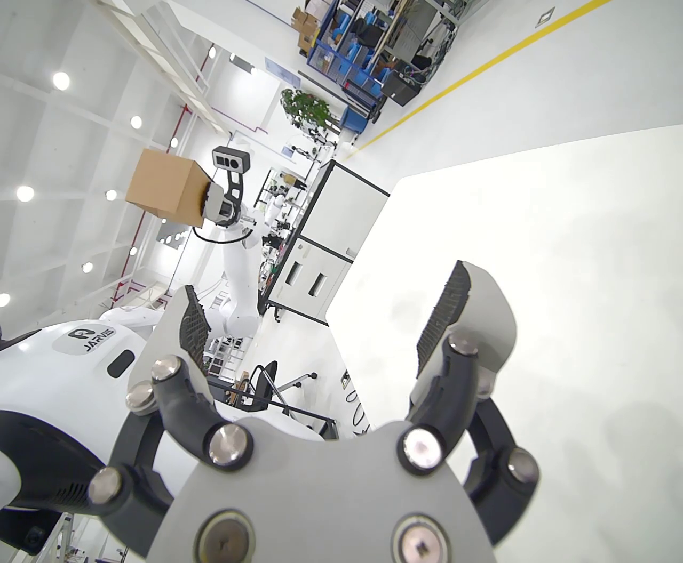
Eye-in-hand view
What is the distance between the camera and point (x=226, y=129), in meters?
It's roughly 5.883 m from the lens.
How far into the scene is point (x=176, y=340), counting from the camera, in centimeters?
Approximately 8.9 cm.
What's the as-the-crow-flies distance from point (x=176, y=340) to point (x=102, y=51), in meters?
My estimate is 5.257 m.
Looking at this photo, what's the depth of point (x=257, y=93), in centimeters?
That's 571.8 cm.
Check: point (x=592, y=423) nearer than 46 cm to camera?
yes
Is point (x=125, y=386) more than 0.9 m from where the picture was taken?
no
